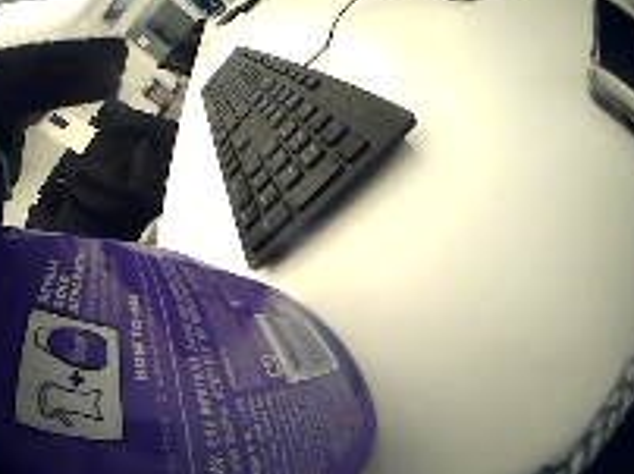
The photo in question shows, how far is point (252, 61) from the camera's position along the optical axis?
0.19 metres

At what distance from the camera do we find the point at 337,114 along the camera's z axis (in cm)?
11.3

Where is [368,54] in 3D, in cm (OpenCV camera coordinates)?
(4.3, -12.4, 13.6)

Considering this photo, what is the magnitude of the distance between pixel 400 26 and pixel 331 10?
107 mm

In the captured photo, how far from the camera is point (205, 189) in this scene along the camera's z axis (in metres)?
0.18

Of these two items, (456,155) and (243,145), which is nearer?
(456,155)

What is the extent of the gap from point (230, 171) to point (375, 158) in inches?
3.68

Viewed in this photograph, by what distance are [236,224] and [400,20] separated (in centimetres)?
19.2

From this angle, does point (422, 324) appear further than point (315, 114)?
No

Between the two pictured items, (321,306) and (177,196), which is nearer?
(321,306)

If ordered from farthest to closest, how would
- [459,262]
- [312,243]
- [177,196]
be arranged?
[177,196], [312,243], [459,262]

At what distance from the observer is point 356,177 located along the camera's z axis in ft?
0.35

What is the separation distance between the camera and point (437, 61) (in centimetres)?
10.9

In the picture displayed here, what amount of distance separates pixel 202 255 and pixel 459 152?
0.16 metres

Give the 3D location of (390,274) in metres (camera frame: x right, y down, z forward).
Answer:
(0.030, 0.016, 0.097)

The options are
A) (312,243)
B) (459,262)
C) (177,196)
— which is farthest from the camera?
(177,196)

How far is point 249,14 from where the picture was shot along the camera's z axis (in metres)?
0.32

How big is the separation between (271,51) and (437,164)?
0.738ft

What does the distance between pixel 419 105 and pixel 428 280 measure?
86 millimetres

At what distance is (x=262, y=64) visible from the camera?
0.17 meters

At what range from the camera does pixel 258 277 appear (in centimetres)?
12.5

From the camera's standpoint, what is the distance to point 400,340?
88 millimetres

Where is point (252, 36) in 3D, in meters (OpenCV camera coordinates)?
(-0.081, -0.292, 0.258)
